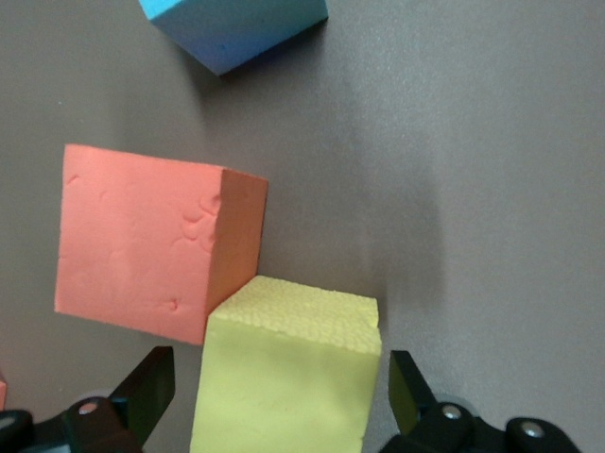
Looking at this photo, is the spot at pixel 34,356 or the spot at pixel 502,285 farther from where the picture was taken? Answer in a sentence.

My answer is the spot at pixel 34,356.

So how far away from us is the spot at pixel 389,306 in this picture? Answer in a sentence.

The spot at pixel 389,306 sits about 173mm away.

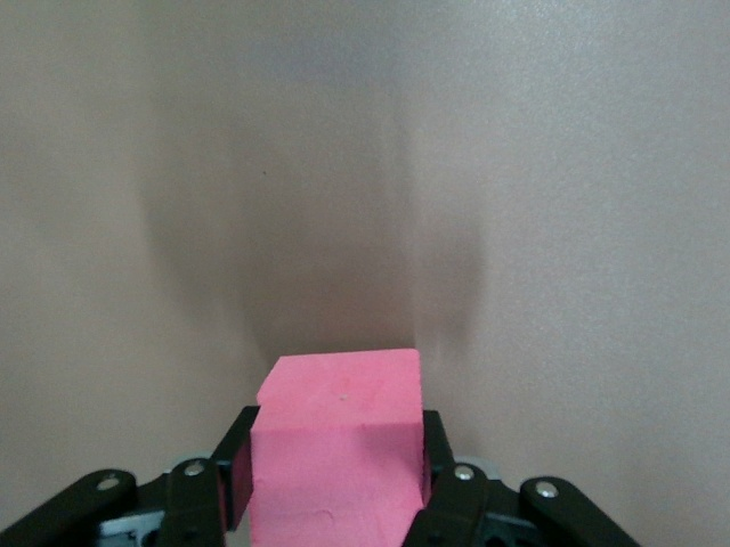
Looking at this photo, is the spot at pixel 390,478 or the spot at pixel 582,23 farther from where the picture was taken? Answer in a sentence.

My answer is the spot at pixel 582,23.

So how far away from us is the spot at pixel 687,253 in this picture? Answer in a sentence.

The spot at pixel 687,253 sits about 166mm away.

